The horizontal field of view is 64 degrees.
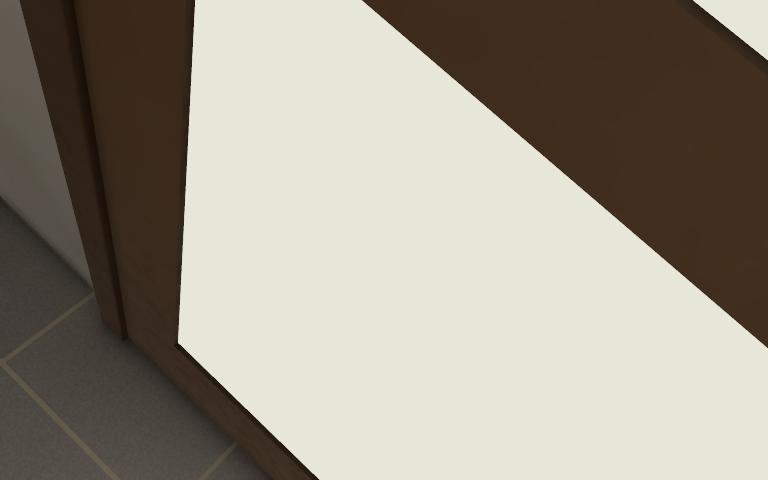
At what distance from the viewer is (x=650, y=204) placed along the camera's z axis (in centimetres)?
26.4

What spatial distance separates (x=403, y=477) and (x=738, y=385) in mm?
470

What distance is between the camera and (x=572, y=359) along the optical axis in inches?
14.83

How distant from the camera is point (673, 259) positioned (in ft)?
0.900

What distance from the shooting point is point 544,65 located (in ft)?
0.838

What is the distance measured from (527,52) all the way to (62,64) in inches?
17.68

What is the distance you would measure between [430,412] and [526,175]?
30.7 cm

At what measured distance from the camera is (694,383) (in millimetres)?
324

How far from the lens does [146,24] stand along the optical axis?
433 millimetres

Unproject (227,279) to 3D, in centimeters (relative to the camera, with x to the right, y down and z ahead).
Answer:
(-17.0, 4.3, 66.8)

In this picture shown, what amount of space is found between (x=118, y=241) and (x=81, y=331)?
44.0 cm

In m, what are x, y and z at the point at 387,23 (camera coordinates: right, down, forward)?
(0.002, -0.107, 0.305)

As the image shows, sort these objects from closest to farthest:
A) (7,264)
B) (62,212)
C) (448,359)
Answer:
(448,359)
(62,212)
(7,264)

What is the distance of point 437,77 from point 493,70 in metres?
0.040

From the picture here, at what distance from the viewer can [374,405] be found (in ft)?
2.048

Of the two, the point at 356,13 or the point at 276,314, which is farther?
the point at 276,314

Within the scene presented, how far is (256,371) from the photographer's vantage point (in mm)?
810

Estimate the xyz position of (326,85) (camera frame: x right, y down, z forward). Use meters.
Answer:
(-0.034, -0.091, 0.364)

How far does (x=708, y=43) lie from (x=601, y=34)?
1.48 inches

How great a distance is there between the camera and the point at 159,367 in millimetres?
1169

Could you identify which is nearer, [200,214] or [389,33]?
[389,33]

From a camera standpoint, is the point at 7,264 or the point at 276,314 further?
the point at 7,264

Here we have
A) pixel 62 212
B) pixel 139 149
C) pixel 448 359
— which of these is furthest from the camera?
pixel 62 212
